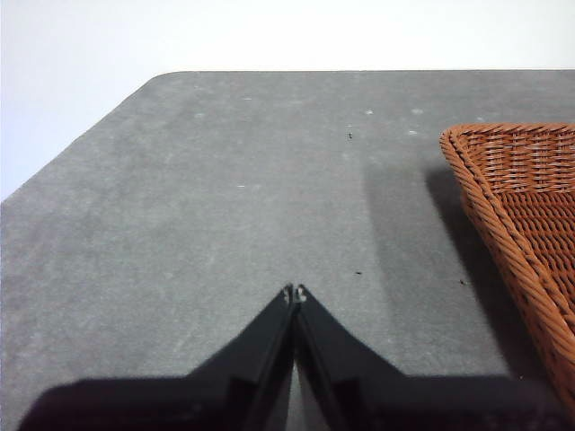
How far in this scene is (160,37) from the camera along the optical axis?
2.304 feet

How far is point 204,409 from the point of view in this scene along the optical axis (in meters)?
0.05

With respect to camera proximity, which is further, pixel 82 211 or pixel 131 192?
pixel 131 192

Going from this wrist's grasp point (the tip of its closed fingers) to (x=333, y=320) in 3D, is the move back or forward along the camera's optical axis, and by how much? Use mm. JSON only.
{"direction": "back", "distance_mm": 28}

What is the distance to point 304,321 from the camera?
0.10m

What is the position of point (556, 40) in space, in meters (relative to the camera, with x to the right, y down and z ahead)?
(0.441, -0.295, 0.686)

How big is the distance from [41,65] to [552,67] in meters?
0.90

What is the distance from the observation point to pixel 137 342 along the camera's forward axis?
25.6 cm

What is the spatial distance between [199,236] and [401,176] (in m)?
0.21

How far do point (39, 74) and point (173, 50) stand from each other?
25.3 centimetres

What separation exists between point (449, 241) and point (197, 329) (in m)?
0.21

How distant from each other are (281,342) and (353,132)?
1.453ft

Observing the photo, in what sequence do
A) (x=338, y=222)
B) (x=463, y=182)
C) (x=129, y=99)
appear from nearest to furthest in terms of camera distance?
(x=463, y=182)
(x=338, y=222)
(x=129, y=99)

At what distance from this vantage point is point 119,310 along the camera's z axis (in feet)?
0.91

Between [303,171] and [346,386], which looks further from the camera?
[303,171]

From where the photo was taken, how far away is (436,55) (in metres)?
0.71

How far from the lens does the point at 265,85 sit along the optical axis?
0.67 meters

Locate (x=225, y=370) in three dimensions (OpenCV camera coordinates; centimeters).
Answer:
(-1.4, 3.0, 8.0)

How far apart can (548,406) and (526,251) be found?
0.20 meters

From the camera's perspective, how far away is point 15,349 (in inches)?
9.99

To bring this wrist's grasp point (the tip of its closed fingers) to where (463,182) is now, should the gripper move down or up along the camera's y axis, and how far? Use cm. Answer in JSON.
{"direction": "up", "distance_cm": 5.1}

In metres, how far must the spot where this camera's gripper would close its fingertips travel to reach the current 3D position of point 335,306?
0.15

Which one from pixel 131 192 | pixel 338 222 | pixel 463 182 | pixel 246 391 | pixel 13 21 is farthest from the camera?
pixel 13 21

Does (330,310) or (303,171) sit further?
(303,171)

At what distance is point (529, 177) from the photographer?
14.54 inches

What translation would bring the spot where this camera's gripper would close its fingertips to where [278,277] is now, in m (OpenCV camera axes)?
(-0.011, 0.019, 0.168)

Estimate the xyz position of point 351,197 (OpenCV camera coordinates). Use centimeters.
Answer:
(5.5, -1.8, 39.0)
